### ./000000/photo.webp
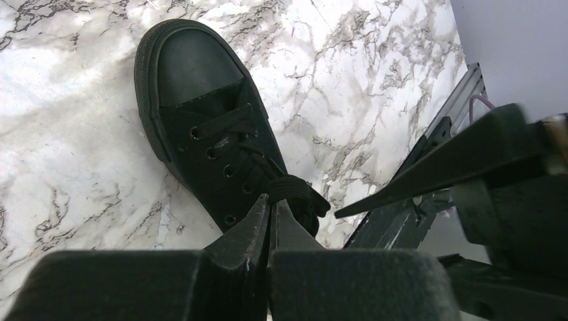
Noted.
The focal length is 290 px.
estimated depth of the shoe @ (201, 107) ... 18 centimetres
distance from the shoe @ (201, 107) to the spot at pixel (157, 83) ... 3 centimetres
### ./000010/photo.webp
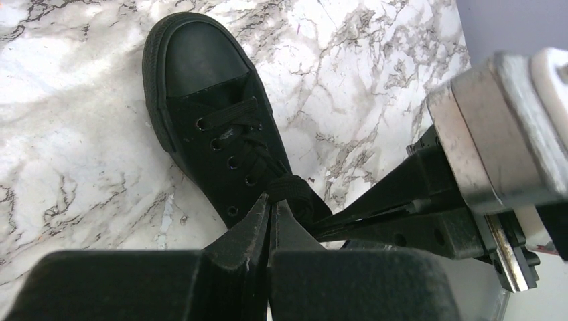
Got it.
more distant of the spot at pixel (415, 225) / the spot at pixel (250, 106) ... The spot at pixel (250, 106)
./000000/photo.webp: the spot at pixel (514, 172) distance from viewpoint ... 12 centimetres
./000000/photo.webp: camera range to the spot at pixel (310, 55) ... 31 centimetres
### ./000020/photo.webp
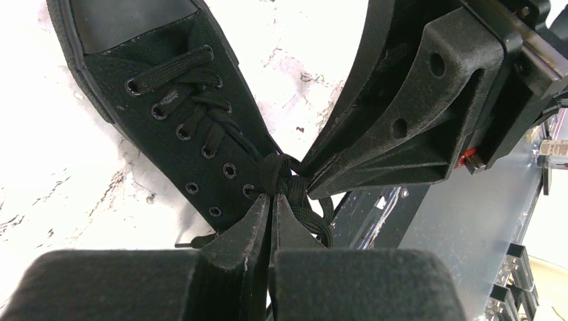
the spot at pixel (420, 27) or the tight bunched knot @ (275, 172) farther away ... The tight bunched knot @ (275, 172)
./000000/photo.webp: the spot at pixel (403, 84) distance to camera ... 43 centimetres
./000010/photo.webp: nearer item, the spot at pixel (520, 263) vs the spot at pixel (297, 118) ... The spot at pixel (520, 263)
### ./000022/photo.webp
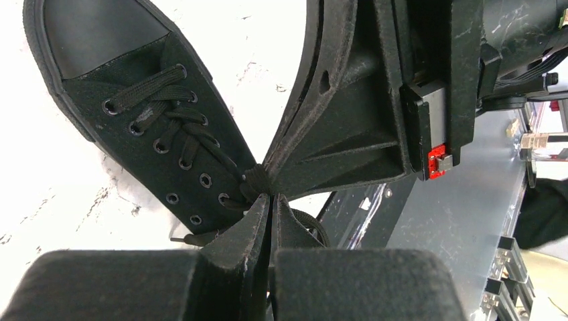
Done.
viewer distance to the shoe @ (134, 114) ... 16 centimetres
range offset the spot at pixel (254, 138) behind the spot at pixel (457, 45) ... 17 centimetres
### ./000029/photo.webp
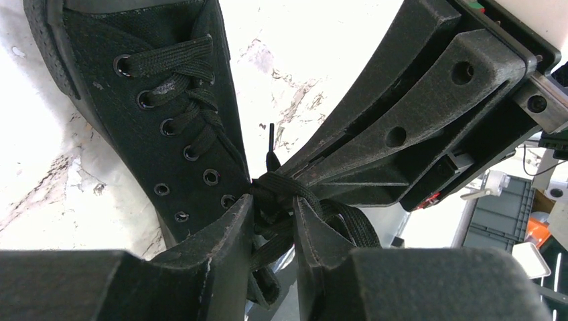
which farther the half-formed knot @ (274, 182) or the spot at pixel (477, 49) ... The half-formed knot @ (274, 182)
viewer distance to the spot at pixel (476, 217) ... 230 centimetres
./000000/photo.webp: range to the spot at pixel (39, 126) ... 17 centimetres
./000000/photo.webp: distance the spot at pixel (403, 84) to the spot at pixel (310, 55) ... 20 centimetres
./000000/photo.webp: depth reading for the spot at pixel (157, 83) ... 17 centimetres
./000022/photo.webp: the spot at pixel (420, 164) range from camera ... 13 centimetres
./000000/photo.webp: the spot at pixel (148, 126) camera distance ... 18 centimetres
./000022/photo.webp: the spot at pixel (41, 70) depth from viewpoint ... 15 centimetres
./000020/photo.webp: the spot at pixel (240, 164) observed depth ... 17 centimetres
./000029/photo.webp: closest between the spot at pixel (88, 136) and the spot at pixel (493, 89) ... The spot at pixel (493, 89)
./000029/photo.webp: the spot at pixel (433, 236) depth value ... 102 centimetres
